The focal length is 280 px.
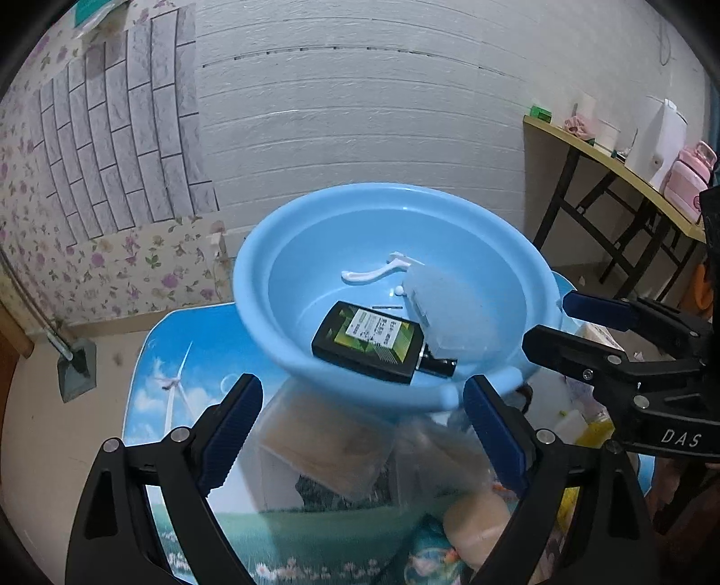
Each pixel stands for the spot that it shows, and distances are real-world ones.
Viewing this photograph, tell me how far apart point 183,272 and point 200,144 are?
16.86 inches

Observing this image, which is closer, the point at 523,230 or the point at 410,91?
the point at 410,91

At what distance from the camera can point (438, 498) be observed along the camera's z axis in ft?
0.515

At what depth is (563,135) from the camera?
481mm

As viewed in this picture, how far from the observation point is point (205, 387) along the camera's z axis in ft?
0.701

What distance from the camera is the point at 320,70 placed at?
45.7 cm

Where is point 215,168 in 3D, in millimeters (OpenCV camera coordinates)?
(-371, -337, 570)

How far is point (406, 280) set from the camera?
0.927 ft

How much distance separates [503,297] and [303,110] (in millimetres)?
592

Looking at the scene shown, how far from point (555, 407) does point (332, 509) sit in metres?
0.220

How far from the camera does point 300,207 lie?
25.3cm

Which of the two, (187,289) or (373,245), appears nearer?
(373,245)

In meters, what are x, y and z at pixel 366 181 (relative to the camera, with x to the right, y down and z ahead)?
(0.014, -0.325, 0.699)

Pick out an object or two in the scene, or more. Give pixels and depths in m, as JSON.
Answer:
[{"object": "white hook", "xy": [374, 272], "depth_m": 0.309}]

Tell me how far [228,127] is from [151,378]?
580 millimetres

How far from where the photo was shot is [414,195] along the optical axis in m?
0.287

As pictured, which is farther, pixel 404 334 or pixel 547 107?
pixel 547 107

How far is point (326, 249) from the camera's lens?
0.921ft
